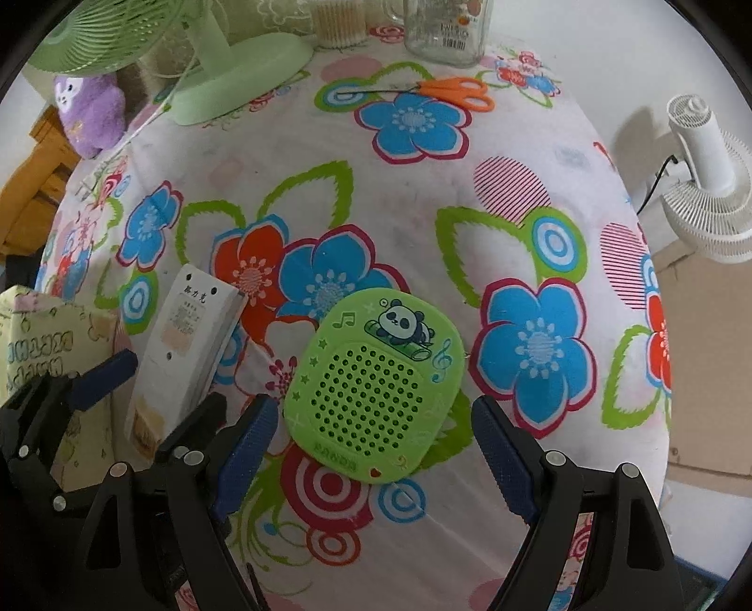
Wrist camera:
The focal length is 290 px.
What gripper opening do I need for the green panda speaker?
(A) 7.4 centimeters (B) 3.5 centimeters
A
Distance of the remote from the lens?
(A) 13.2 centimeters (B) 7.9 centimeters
A
